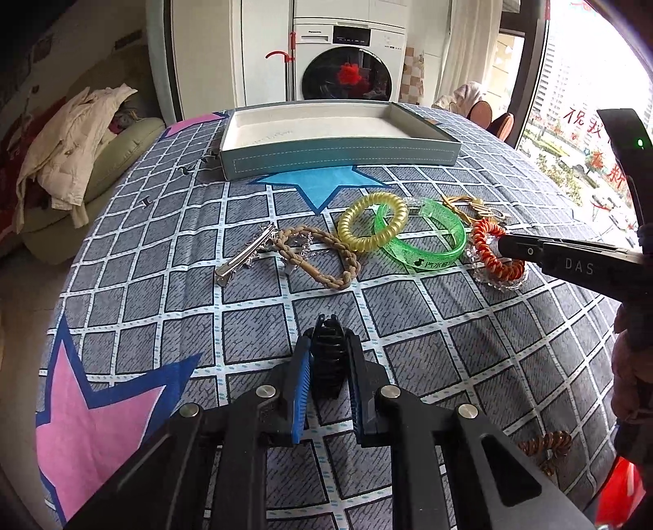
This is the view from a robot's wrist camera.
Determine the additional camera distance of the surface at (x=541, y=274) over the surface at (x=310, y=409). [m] 0.062 m
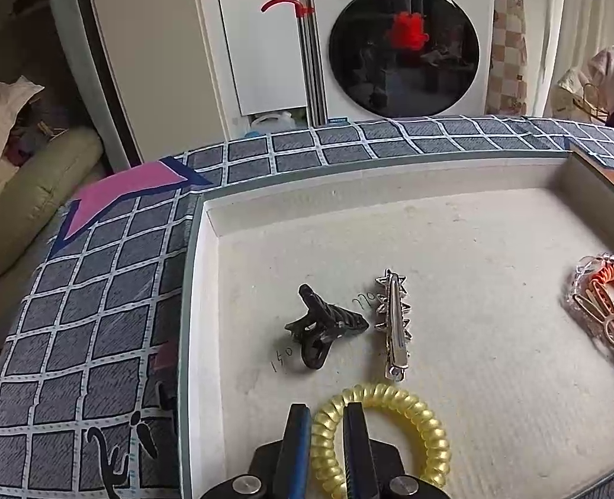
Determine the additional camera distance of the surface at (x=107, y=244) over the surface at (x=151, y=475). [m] 0.145 m
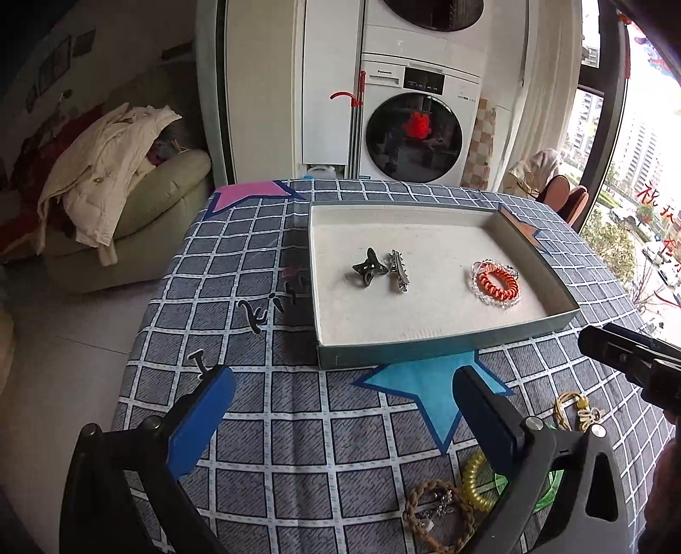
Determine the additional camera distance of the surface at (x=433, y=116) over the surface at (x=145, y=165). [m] 0.314 m
